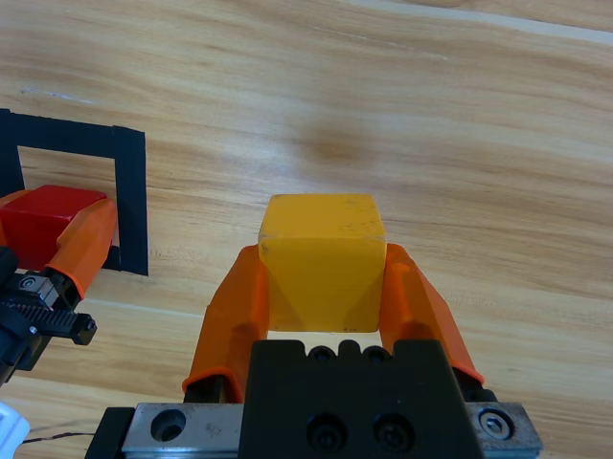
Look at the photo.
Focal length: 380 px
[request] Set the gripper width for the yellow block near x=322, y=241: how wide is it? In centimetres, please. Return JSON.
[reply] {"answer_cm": 4.0}
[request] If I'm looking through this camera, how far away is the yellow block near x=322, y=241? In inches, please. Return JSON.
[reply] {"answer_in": 4.8}
